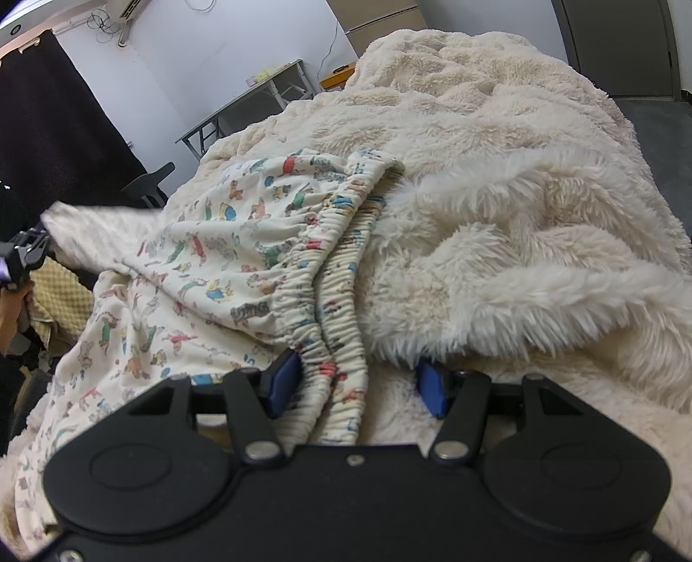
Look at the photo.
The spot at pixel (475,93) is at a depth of 36.7 centimeters.
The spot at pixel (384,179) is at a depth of 16.6 centimeters.
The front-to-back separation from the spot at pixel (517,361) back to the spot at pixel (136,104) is 182.8 centimeters.
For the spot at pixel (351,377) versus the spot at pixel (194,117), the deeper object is the spot at pixel (194,117).
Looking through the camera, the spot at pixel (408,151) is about 20.8 centimeters away.
